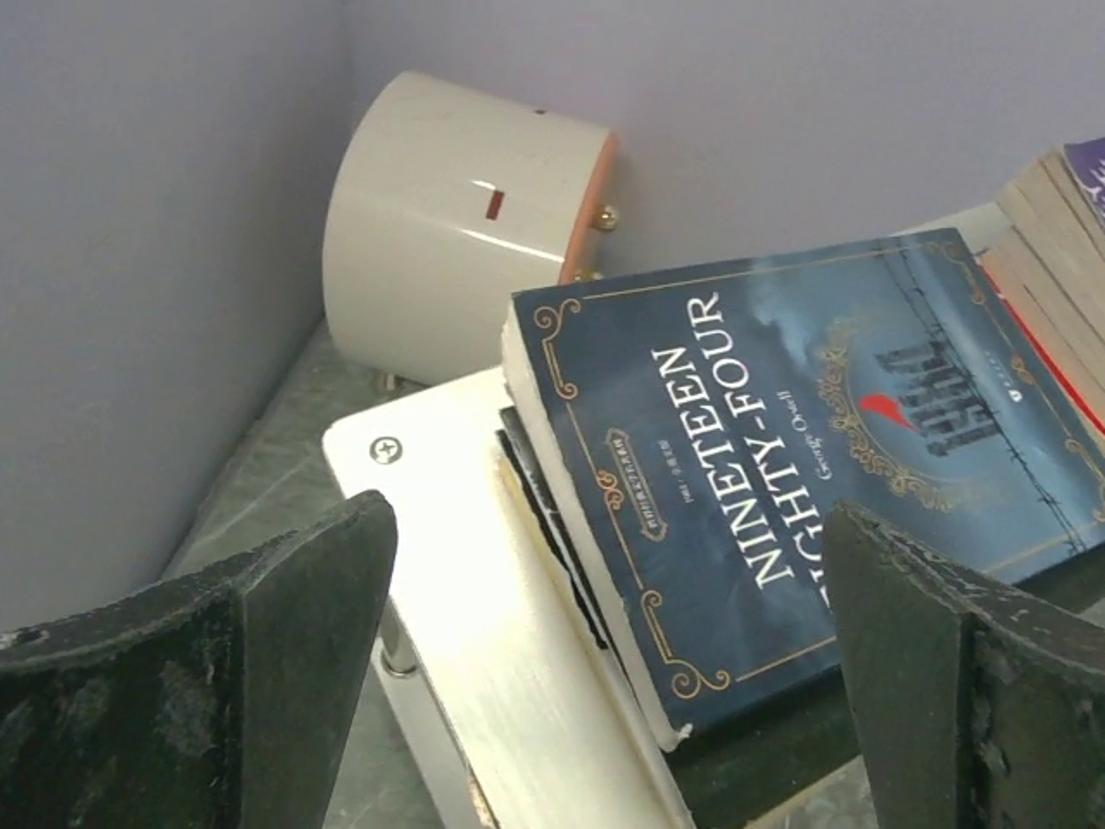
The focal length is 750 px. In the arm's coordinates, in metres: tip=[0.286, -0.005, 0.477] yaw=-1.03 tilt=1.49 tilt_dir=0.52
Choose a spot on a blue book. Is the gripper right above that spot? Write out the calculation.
Blue book: pixel (745, 389)
Where the gripper would land: (530, 675)
Error right in the image ≈ 0.060 m
Error up in the image ≈ 0.088 m
Image right, in the arm's axes = (cos(yaw), sin(yaw)) = (cos(-1.03), sin(-1.03)) = (0.515, -0.857)
Image up, in the arm's axes = (-sin(yaw), cos(yaw)) = (0.857, 0.515)
Move = error right · image right + error up · image up = 0.060 · (0.515, -0.857) + 0.088 · (0.857, 0.515) = (0.106, -0.006) m
New position = tip + move = (0.286, -0.005) + (0.106, -0.006) = (0.392, -0.011) m
Length of the move = √(0.106² + (-0.006)²) = 0.106 m
Lined up (within 0.02 m)? 0.106 ≥ 0.02, so no
